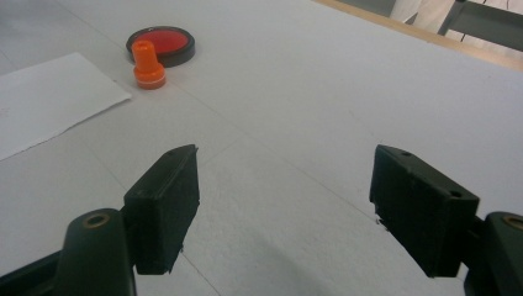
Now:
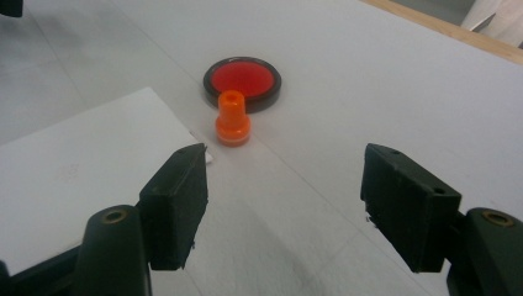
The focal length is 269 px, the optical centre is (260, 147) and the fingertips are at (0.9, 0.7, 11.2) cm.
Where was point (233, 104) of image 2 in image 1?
[144, 49]
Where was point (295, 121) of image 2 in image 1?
[206, 70]
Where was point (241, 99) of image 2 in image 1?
[151, 45]
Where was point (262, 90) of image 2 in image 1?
[176, 47]
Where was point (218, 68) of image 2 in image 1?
[139, 35]
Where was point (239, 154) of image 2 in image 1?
[156, 94]
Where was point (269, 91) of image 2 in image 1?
[183, 48]
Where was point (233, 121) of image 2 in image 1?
[147, 65]
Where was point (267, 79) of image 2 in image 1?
[181, 40]
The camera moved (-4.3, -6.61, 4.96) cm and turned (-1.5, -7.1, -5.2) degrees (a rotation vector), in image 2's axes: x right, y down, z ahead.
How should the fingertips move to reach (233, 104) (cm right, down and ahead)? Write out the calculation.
In image 1: (144, 49)
Lens distortion: small
Corrected for the turn = (144, 49) rotated by (1.5, 7.1, 5.2) degrees = (190, 37)
Shift in y = 37 - 104 = -67 px
Pixels from centre = 37 - 147 = -110 px
Depth = (focal length * move down - pixels from centre * move ahead) / shift = (269 * (-6.61) - (-110) * 4.96) / (-67) = (-1778.09 - (-545.6)) / (-67) = -1232.49 / (-67) = 18.4 cm
Right of the camera = (x - centre x) * depth / focal length = (233 - 260) * 18.4 / 269 = -1.8 cm
Down from the camera = (y - centre y) * depth / focal length = (104 - 147) * 18.4 / 269 = -2.9 cm
Offset = (right, down, depth) - fingertips = (-1.8, -2.9, 18.4) - (0.9, 0.7, 11.2) = (-2.7, -3.6, 7.2) cm
If I closed now, would that point be between the fingertips? no
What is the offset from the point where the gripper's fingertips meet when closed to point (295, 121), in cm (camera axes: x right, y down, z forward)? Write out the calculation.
In image 1: (206, 70)
Lens distortion: small
Corrected for the turn = (206, 70) rotated by (1.5, 7.1, 5.2) degrees = (247, 61)
Shift in y = 61 - 121 = -60 px
Pixels from centre = 61 - 147 = -86 px
Depth = (focal length * move down - pixels from centre * move ahead) / shift = (269 * (-6.61) - (-86) * 4.96) / (-60) = (-1778.09 - (-426.56)) / (-60) = -1351.53 / (-60) = 22.5 cm
Right of the camera = (x - centre x) * depth / focal length = (295 - 260) * 22.5 / 269 = 2.9 cm
Down from the camera = (y - centre y) * depth / focal length = (121 - 147) * 22.5 / 269 = -2.2 cm
Offset = (right, down, depth) - fingertips = (2.9, -2.2, 22.5) - (0.9, 0.7, 11.2) = (2.0, -2.9, 11.3) cm
If I closed now, would that point be between the fingertips? no
